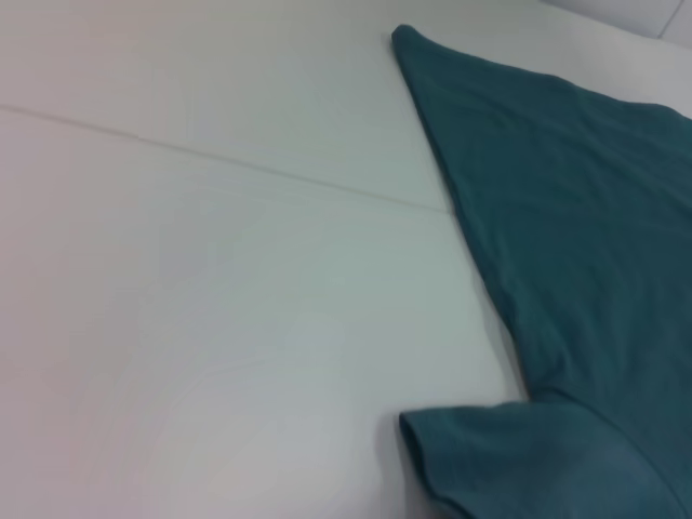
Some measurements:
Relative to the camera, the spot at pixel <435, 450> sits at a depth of 0.27 meters.
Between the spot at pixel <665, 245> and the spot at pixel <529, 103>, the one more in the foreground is the spot at pixel <665, 245>.
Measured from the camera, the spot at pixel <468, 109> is 0.55 meters away.
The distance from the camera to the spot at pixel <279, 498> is 0.23 meters.
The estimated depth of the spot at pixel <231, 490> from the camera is 0.23 meters.
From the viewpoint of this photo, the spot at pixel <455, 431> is 0.28 meters away.
